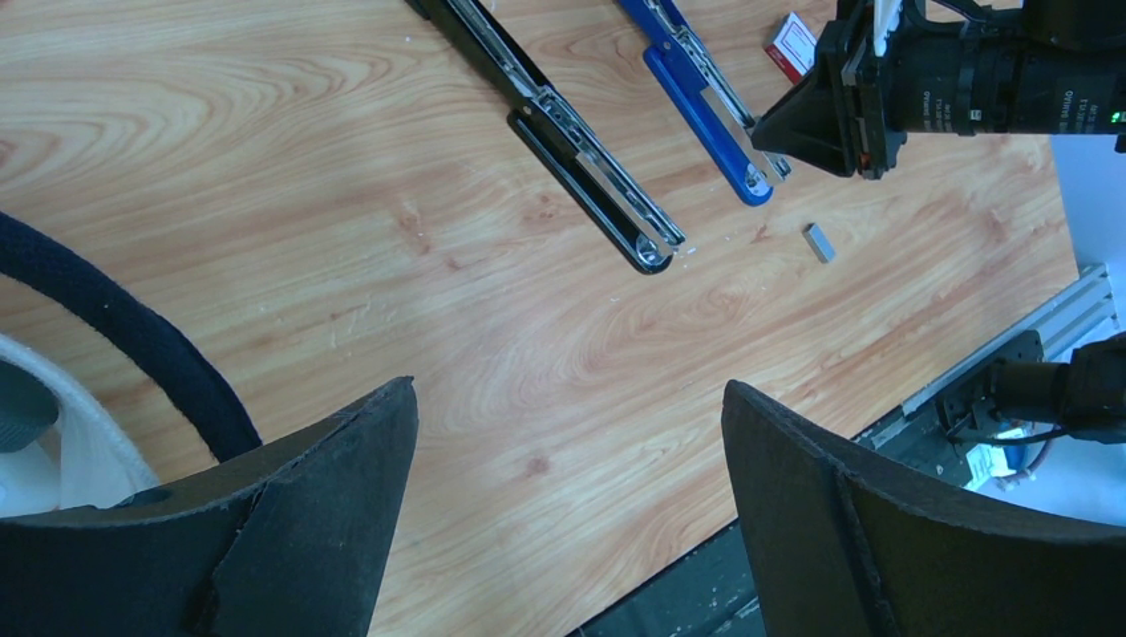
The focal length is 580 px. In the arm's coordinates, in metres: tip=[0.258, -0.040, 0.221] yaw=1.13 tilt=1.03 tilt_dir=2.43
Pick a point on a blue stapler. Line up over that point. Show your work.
Blue stapler: pixel (677, 59)
Spot straight below the gripper: (418, 376)
Offset right in the picture ≈ 0.171 m
Offset up in the picture ≈ 0.232 m
Picture right, in the arm's axes = (cos(yaw), sin(yaw)) = (cos(1.13), sin(1.13)) = (0.427, 0.904)
Picture up, in the arm's axes = (-sin(yaw), cos(yaw)) = (-0.904, 0.427)
Move = offset right × picture right + offset up × picture up = 0.171 × (0.427, 0.904) + 0.232 × (-0.904, 0.427) = (-0.137, 0.254) m
Goal = tip + move = (0.258, -0.040) + (-0.137, 0.254) = (0.121, 0.214) m
Length of the move = √((-0.137)² + 0.254²) = 0.289 m
Lined up to begin with (within 0.02 m)? 0.289 ≥ 0.02, so no
